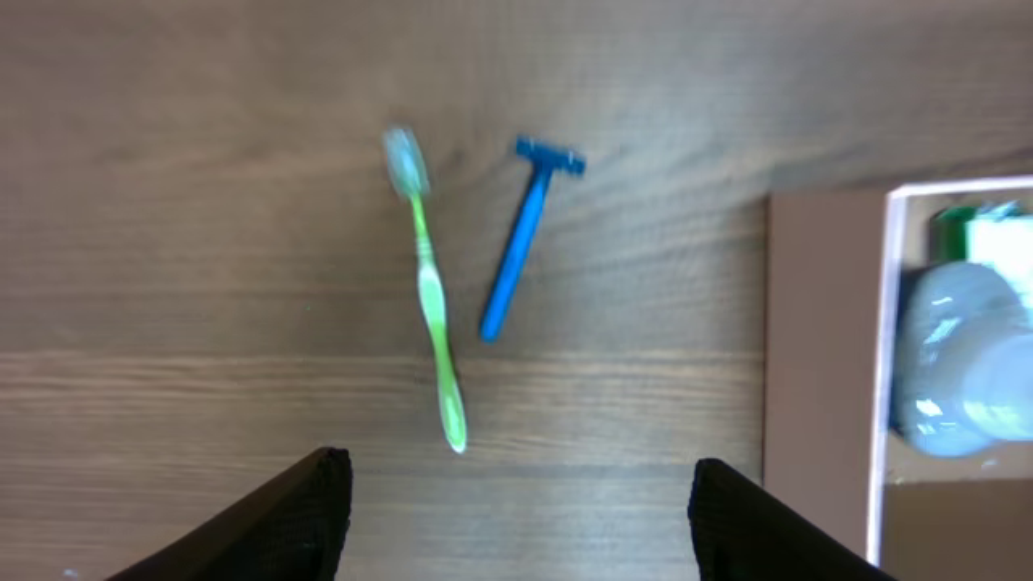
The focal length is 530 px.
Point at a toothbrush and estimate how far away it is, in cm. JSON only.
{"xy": [407, 168], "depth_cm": 27.4}
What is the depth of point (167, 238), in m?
0.303
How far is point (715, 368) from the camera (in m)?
0.314
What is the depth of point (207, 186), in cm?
29.8
